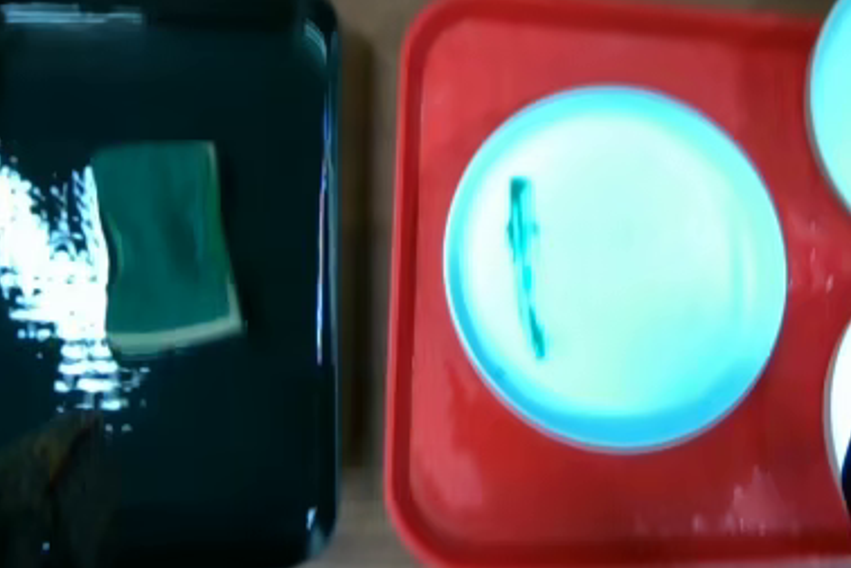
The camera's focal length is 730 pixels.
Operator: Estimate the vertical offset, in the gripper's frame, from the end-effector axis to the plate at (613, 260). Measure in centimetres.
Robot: 13.6 cm down.
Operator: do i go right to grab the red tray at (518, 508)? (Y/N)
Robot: Y.
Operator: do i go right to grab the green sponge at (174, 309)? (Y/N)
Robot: N.
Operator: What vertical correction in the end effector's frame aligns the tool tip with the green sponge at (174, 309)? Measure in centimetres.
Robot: 12.0 cm down.
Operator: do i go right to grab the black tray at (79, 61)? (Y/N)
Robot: N.
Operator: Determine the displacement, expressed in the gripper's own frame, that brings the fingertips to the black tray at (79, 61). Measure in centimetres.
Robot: 20.2 cm left; 3.2 cm down; 28.2 cm forward.
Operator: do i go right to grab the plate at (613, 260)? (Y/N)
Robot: Y.
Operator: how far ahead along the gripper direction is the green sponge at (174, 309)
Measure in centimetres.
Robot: Roughly 19.6 cm.
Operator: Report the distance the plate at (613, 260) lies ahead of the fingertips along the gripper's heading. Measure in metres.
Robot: Roughly 0.265 m.
